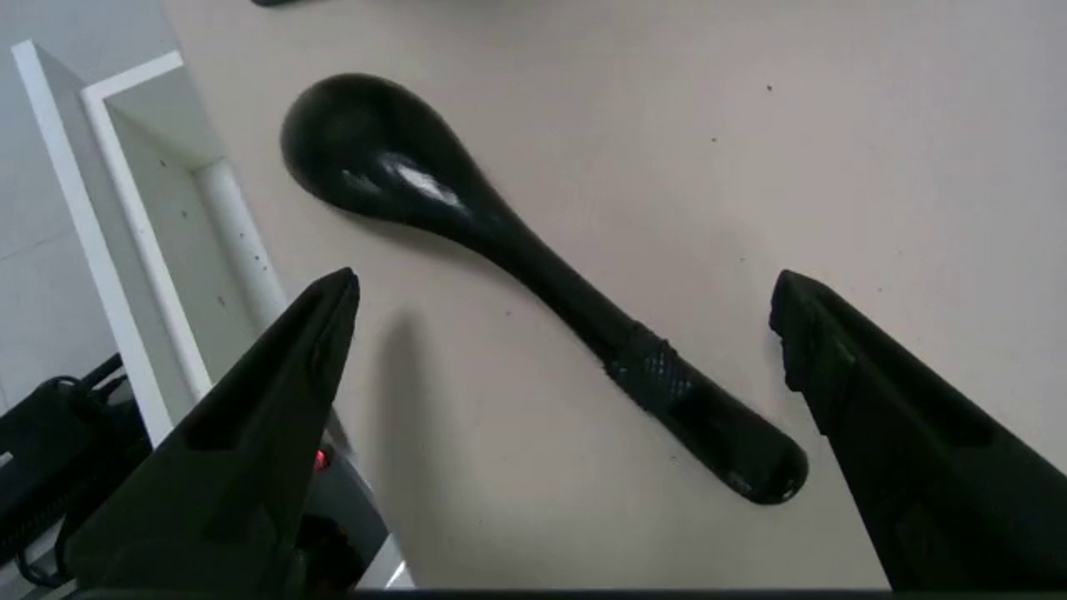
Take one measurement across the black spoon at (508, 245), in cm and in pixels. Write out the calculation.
True size: about 15.3 cm
Opposite edges: (299, 99), (804, 453)
Apparent size = sqrt((804 - 299)^2 + (453 - 99)^2) = 617 px
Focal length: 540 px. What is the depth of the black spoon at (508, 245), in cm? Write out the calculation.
Depth = focal length * true size / apparent size = 540 * 15.3 / 617 = 13.4 cm
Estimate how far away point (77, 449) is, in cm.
62.3
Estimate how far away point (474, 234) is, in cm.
12.7
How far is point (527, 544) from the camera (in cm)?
12.7
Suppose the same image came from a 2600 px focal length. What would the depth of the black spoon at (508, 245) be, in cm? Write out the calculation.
Depth = focal length * true size / apparent size = 2600 * 15.3 / 617 = 64.5 cm
